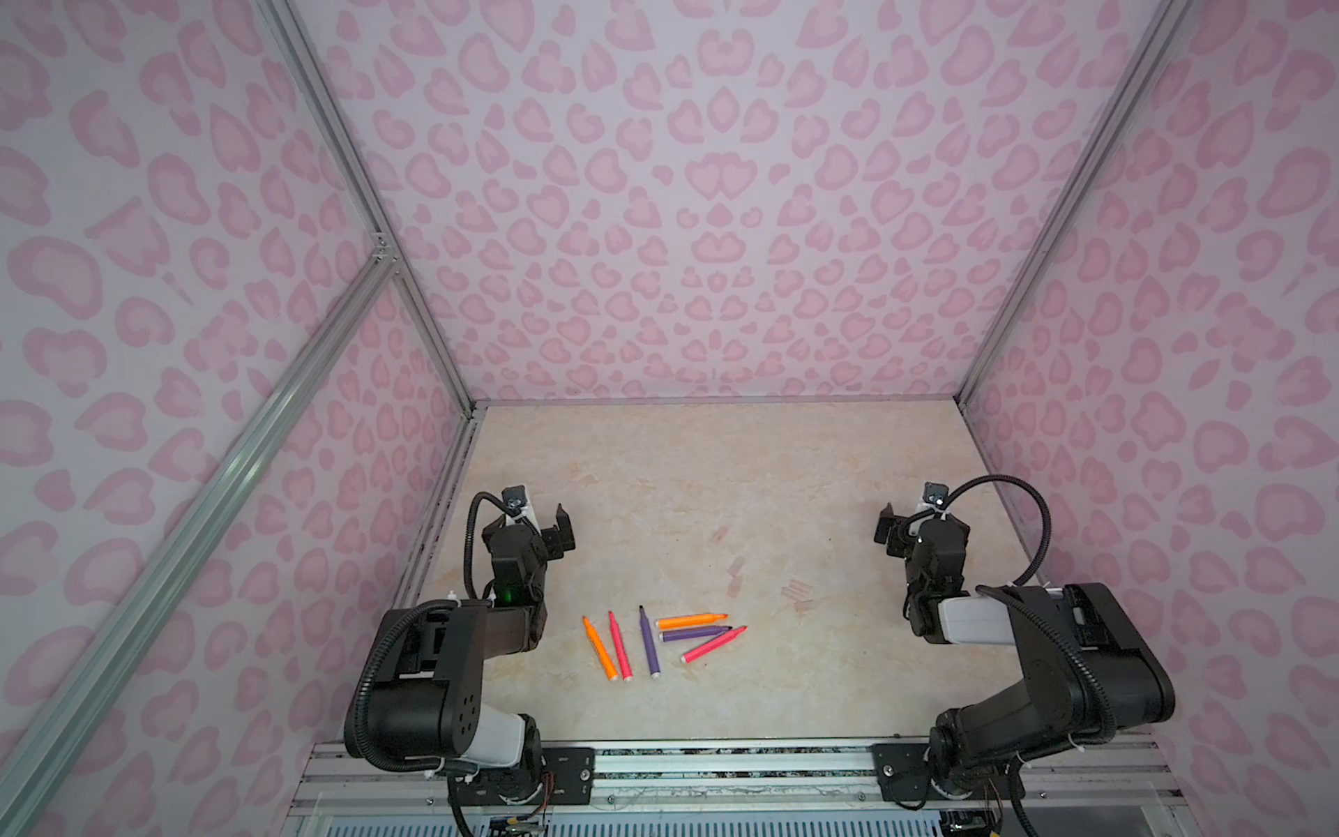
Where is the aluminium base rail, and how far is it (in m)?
(812, 777), 0.762 m
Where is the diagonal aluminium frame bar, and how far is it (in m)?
(186, 549), 0.548 m
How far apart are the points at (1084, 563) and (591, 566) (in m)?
0.876
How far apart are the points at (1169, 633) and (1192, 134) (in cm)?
69.4
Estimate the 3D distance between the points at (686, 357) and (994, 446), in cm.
71.9
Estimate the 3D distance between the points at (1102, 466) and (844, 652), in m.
0.533
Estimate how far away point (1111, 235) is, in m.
0.848
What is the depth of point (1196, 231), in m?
0.707
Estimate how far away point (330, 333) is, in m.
0.781
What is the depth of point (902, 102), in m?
0.810
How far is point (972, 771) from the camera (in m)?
0.687
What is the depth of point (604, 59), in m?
0.767
